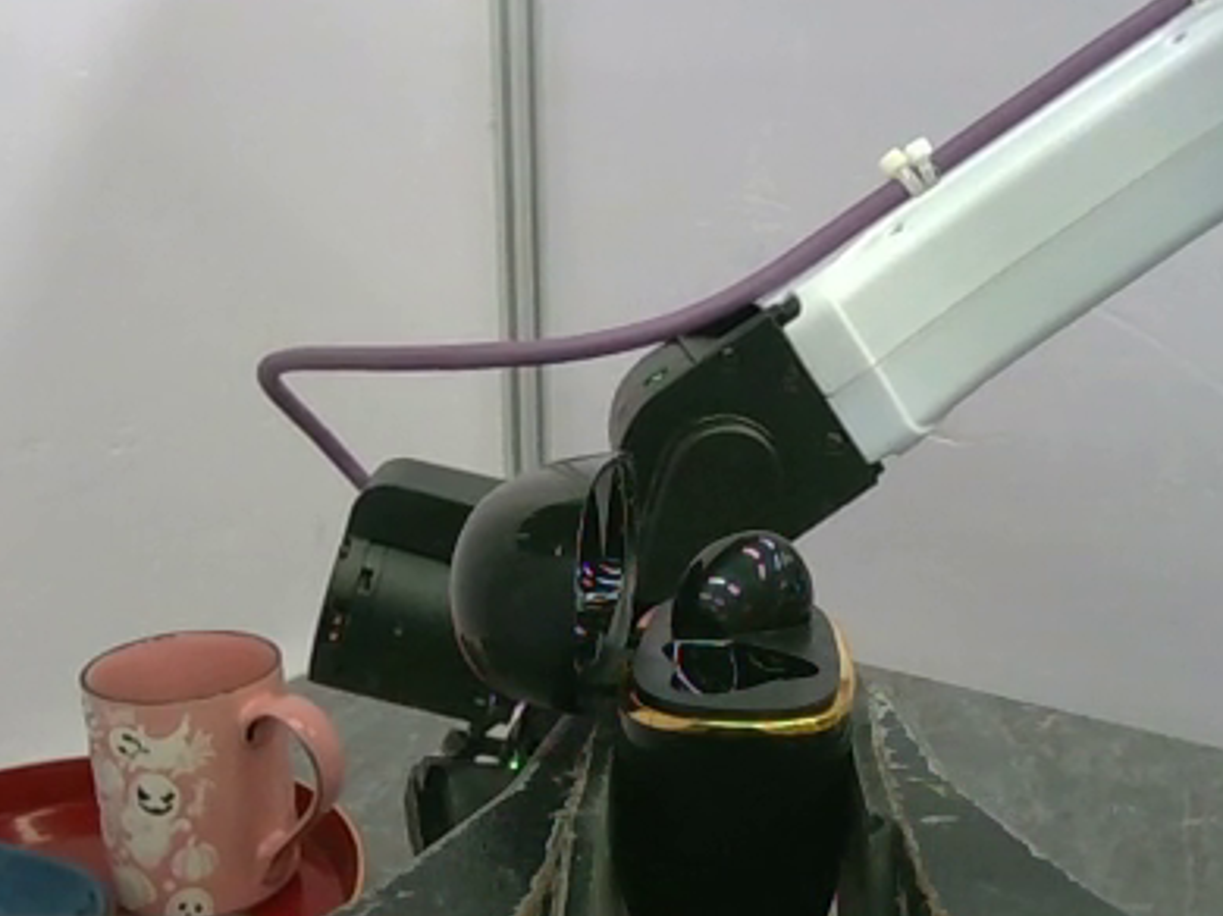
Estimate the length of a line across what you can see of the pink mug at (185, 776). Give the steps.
True size ≈ 11.3 cm
Edges: (96, 789), (342, 756)
Apparent size = √((342 − 96)² + (789 − 756)²) = 248 px
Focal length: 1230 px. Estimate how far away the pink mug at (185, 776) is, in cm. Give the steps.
Depth = focal length × true size / apparent size = 1230 × 11.3 / 248 = 56.0 cm
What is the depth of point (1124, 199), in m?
0.338
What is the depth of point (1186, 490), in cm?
80.5
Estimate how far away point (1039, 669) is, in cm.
88.2
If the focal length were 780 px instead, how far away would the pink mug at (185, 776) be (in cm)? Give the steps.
Depth = focal length × true size / apparent size = 780 × 11.3 / 248 = 35.5 cm
